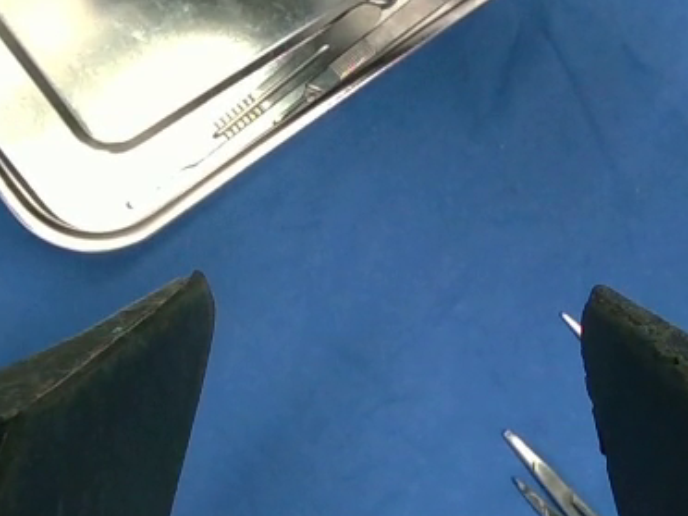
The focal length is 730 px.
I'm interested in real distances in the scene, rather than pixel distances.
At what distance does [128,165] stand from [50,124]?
3.1 centimetres

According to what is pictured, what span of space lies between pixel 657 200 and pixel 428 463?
0.558ft

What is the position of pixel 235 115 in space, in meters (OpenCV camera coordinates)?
(-0.043, -0.057, 0.292)

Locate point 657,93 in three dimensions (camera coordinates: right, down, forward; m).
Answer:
(0.159, -0.083, 0.351)

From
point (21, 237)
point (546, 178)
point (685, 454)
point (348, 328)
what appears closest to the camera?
point (685, 454)

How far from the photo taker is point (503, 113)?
325mm

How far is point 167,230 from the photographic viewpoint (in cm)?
28.2

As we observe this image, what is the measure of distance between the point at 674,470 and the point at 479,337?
0.221 metres

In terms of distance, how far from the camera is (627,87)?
13.61 inches

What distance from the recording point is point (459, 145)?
318 millimetres

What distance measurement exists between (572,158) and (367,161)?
103 mm

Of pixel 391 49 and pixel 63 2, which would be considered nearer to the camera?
pixel 63 2

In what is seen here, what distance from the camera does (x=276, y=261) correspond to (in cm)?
29.3

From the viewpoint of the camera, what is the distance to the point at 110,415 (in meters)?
0.104

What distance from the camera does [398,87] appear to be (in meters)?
0.312

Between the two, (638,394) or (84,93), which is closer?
(638,394)

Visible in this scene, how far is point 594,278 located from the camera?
1.100 feet

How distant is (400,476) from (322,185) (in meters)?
0.123

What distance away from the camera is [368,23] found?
31.0cm

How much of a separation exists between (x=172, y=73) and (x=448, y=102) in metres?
0.118

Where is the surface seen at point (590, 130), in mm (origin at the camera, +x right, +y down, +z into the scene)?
(119, -61, 338)

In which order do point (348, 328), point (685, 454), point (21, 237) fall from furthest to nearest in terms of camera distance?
point (348, 328) → point (21, 237) → point (685, 454)

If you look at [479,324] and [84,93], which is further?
[479,324]
